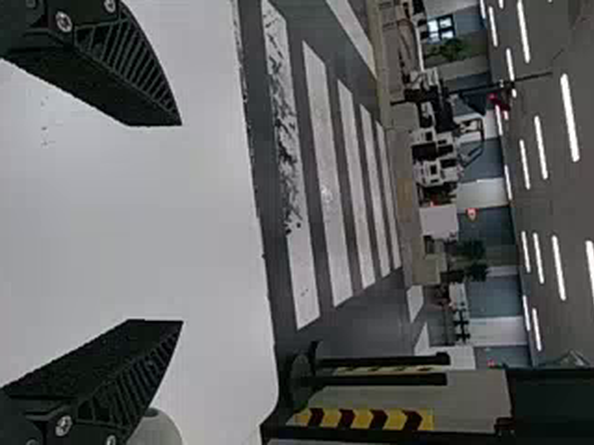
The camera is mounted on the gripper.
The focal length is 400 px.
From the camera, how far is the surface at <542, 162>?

around 758.9 centimeters

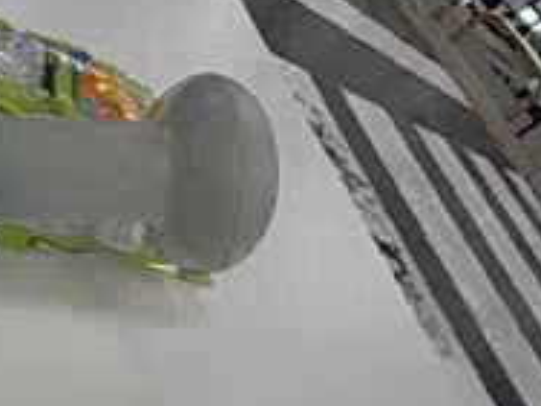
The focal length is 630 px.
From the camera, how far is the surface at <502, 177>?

around 562.0 centimeters

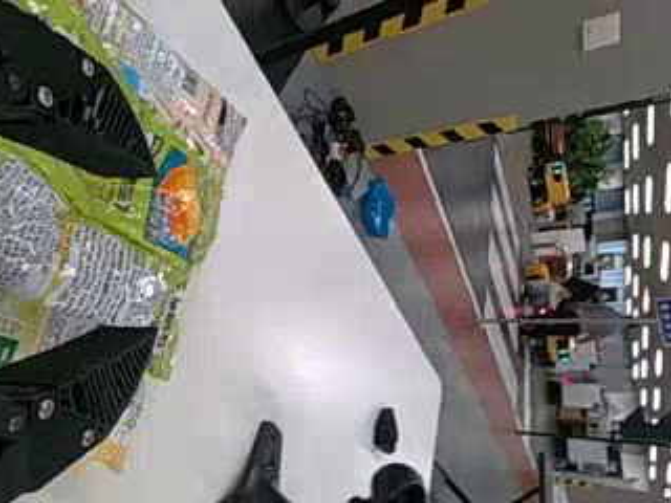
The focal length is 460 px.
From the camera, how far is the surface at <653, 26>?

around 182.2 centimeters

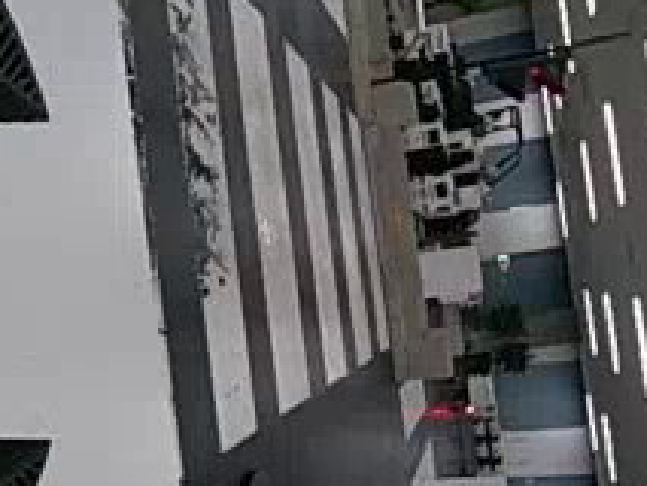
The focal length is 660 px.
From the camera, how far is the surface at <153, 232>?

around 228.9 centimeters

